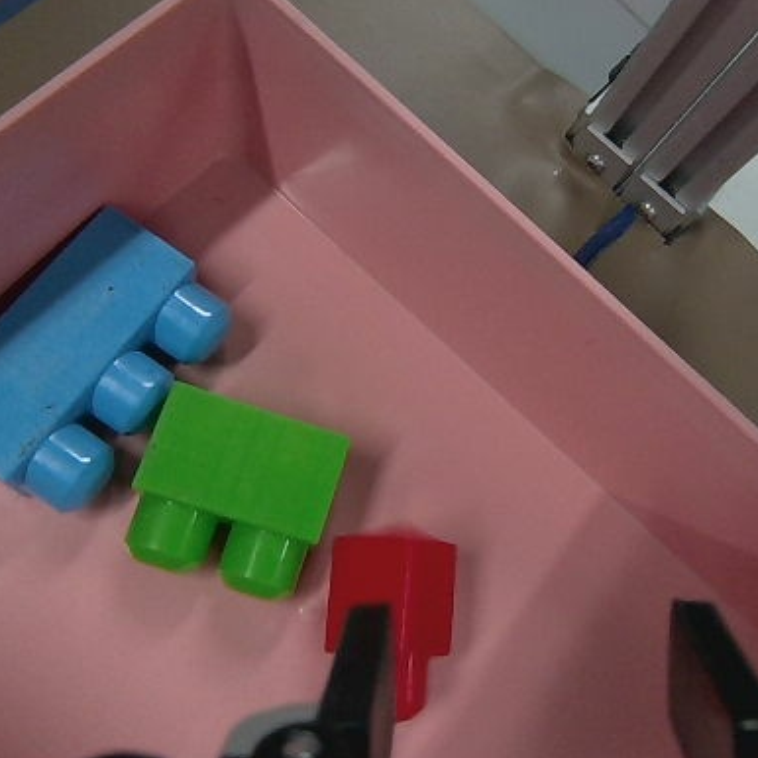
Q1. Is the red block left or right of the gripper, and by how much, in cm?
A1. Left: 3.3 cm.

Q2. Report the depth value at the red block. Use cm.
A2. 30.7 cm.

